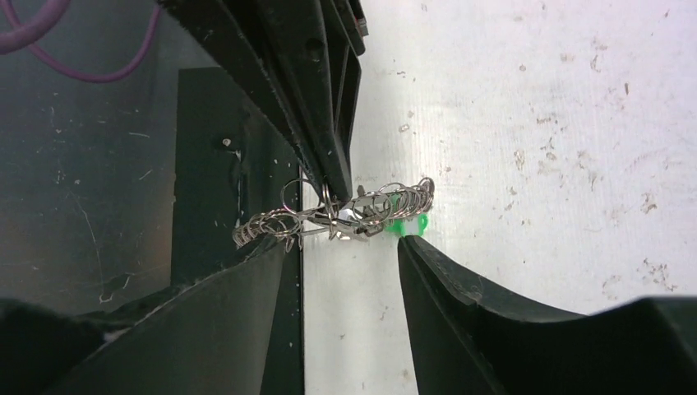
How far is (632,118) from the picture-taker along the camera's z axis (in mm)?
368

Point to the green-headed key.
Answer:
(408, 224)

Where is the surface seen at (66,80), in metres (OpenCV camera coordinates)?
(-0.319, -0.133, 0.403)

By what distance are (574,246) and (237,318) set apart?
1.206ft

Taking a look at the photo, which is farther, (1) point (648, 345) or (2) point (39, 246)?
(2) point (39, 246)

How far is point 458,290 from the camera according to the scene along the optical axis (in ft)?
0.276

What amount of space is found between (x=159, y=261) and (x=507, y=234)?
35.6 centimetres

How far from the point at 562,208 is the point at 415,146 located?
161 mm

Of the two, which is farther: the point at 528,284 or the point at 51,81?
the point at 51,81

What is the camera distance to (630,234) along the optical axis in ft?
1.155

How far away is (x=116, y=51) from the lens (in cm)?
40.5

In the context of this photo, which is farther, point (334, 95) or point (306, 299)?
point (306, 299)

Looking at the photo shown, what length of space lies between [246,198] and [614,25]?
43.8 centimetres

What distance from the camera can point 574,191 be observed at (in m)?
0.360

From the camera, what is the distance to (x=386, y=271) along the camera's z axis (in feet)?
1.170

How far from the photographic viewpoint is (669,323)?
3.2cm

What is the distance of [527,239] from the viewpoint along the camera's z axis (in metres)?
0.355

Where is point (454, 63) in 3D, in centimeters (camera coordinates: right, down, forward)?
(11.7, -14.4, 38.5)
